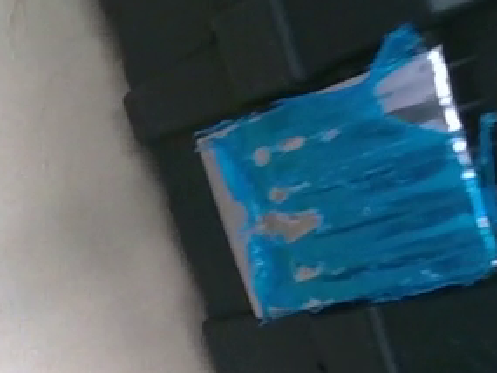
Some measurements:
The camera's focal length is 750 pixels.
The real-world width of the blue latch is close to 9.2 cm.
